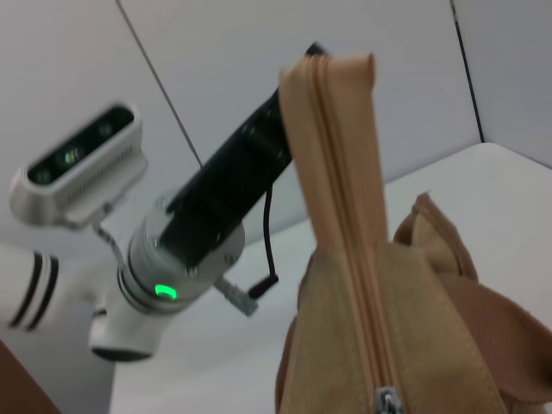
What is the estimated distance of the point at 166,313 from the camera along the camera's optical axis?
289mm

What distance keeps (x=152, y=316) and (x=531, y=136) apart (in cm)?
56.2

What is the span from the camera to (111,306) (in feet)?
1.081

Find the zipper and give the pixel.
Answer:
(345, 224)

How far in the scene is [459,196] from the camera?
2.214 ft

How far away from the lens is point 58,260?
350 millimetres

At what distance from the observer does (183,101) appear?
0.695 m

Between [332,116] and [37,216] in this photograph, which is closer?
[332,116]

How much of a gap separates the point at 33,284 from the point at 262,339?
30.0cm

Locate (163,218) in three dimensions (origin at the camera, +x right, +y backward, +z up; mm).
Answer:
(-52, -228, -5)

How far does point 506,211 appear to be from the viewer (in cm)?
60.9

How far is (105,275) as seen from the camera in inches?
13.79

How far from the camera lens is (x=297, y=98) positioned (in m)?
0.133

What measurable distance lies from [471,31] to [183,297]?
2.006 ft

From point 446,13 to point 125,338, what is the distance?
2.009 ft

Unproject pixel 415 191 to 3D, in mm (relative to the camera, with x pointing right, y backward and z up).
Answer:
(186, -729, 24)

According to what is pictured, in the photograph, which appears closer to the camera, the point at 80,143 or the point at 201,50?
the point at 80,143

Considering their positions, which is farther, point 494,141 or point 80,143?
point 494,141
